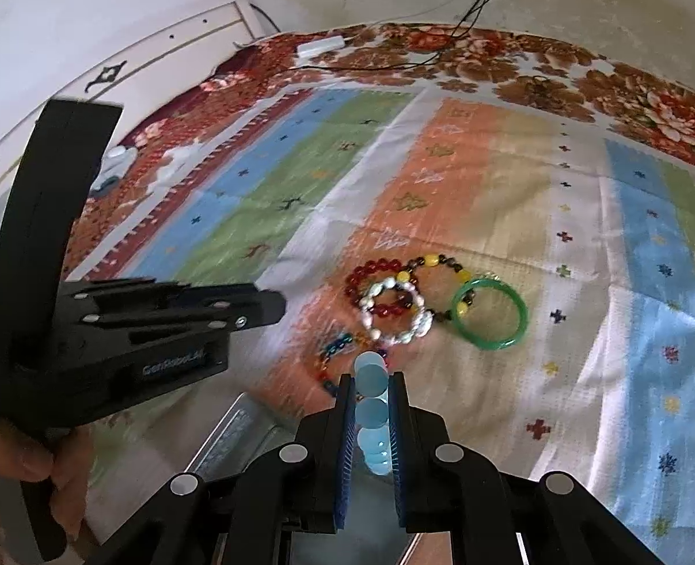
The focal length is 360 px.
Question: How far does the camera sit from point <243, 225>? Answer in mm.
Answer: 438 millimetres.

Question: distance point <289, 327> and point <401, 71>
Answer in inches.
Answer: approx 28 inches

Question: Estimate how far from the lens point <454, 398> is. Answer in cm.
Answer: 26 centimetres from the camera.

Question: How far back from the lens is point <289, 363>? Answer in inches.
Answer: About 12 inches.

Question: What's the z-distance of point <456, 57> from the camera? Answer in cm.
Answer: Roughly 73 centimetres from the viewpoint.

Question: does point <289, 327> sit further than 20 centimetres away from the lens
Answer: Yes.

